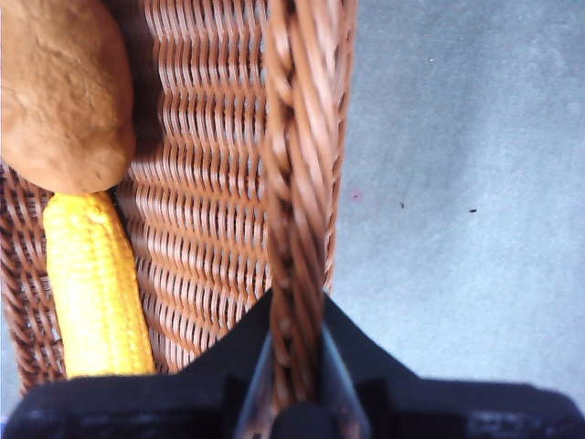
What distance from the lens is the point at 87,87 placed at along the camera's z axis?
0.172m

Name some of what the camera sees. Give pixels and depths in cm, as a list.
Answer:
- potato [58,91]: 16.7 cm

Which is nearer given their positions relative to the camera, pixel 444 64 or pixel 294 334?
pixel 294 334

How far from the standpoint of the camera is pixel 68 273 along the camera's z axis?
20.0 cm

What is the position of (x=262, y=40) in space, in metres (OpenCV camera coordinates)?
(-0.015, -0.070, 0.164)

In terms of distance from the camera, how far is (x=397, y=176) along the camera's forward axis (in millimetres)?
330

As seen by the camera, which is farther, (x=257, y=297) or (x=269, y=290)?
(x=257, y=297)

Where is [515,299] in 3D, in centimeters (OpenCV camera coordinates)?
(16.9, 6.4, 32.5)

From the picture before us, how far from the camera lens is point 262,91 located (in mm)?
166

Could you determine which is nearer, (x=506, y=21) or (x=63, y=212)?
(x=63, y=212)

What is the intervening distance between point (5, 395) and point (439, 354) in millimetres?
391

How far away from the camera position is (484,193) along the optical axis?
0.321m

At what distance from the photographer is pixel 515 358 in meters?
0.328

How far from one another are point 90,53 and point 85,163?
0.149ft

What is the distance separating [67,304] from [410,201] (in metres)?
0.245

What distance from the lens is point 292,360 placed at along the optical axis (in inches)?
4.02

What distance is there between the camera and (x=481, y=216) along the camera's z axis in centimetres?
32.3

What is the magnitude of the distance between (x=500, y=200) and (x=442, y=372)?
0.146 meters
